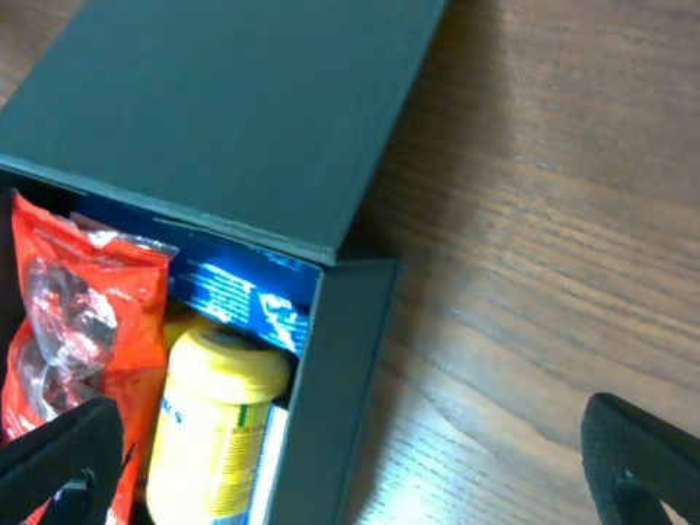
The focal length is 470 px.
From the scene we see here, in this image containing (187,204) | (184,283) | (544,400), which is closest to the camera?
(187,204)

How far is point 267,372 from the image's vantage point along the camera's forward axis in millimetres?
217

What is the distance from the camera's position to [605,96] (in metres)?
0.192

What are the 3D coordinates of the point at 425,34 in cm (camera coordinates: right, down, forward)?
(2.9, -8.8, 18.1)

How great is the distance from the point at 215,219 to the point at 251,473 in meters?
0.125

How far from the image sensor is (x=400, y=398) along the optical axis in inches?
9.12

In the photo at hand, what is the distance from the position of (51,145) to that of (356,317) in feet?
0.520

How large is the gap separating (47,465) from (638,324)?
0.202 m

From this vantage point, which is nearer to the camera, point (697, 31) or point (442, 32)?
point (697, 31)

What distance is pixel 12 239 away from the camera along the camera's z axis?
0.811 ft

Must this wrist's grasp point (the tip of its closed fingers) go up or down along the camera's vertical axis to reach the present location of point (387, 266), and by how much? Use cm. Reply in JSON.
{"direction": "up", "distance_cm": 3.3}

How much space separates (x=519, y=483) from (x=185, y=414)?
152mm

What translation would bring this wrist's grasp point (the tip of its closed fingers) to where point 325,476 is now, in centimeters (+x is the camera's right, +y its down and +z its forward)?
(-1.0, 6.2, 11.8)

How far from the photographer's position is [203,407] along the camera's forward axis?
20.6cm

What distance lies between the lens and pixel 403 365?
0.755 feet

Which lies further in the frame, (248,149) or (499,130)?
(499,130)

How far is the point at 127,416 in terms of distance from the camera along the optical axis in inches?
8.97

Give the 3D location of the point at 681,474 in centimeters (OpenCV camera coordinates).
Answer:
(4.7, 3.0, 6.6)

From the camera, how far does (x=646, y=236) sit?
0.188 metres

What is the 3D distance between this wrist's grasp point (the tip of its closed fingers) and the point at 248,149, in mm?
120

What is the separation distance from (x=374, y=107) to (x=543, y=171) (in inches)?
3.21

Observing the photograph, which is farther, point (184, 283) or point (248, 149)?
point (184, 283)

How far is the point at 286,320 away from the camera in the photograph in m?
0.209

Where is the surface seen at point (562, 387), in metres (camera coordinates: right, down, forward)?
(0.091, 0.053, 0.203)

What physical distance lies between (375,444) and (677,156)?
0.183m

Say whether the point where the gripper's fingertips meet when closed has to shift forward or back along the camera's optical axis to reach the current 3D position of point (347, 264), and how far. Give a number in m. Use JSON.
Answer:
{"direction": "forward", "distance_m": 0.073}

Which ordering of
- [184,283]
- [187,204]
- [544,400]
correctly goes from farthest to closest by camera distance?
[184,283]
[544,400]
[187,204]
